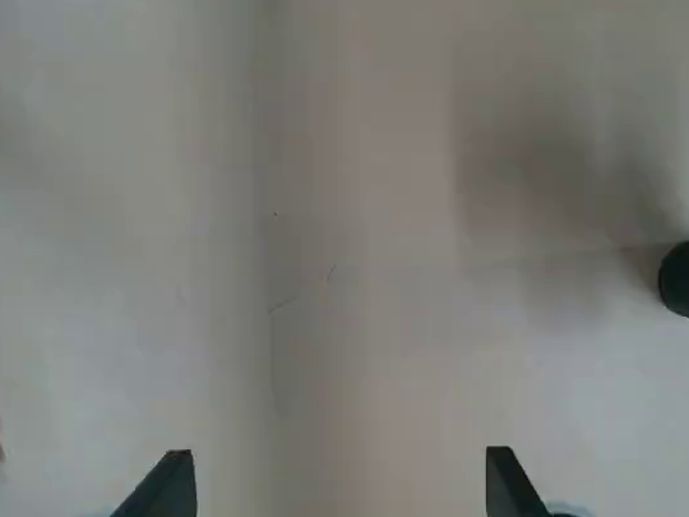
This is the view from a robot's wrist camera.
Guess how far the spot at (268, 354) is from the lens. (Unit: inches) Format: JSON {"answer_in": 24.5}
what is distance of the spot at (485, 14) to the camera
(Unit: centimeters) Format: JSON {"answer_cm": 58.1}
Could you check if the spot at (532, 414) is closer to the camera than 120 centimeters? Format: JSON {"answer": true}
